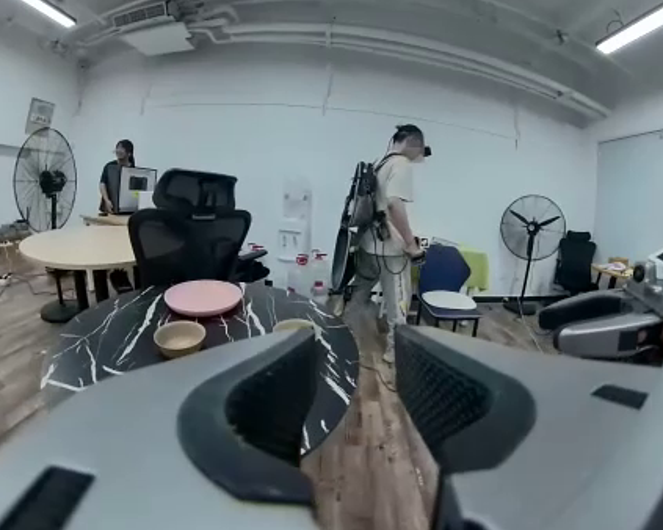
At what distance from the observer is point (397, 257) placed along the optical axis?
144.2 centimetres

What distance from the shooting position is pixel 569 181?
7.322 feet

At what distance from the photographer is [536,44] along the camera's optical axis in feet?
4.647

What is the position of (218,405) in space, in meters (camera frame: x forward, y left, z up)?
(0.055, 0.028, -0.036)

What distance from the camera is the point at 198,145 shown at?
242.9 cm

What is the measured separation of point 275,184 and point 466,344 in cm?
265.8

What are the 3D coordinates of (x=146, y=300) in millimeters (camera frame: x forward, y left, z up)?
(694, 605, -138)

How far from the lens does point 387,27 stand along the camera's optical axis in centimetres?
166.5

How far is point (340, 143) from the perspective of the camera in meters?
2.347

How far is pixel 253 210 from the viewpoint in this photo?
2.556 m

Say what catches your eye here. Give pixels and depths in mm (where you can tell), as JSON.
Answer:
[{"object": "bowl", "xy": [181, 337], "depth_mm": 538}, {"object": "person", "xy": [391, 225]}, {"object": "plate", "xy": [206, 297], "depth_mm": 785}]

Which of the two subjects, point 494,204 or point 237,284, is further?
point 494,204

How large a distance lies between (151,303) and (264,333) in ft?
1.297

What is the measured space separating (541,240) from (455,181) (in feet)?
4.383

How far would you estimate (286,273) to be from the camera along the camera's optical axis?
8.230 ft

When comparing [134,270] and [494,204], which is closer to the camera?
[134,270]

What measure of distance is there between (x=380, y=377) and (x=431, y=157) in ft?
7.390

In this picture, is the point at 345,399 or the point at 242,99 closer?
the point at 345,399
